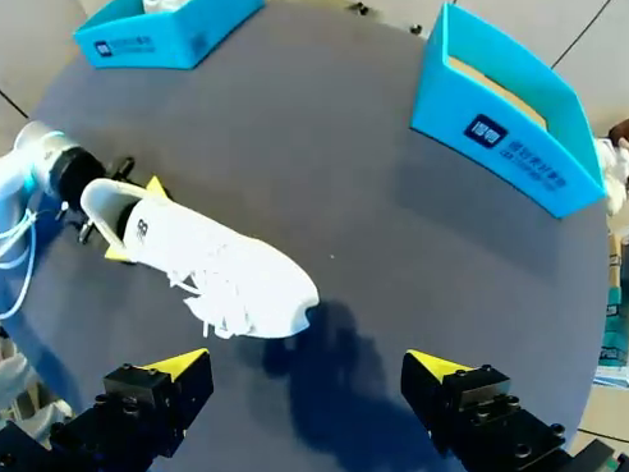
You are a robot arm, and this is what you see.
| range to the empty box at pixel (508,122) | 11.0 in |
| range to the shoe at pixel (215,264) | 9.0 in |
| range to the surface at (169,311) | 11.7 in |
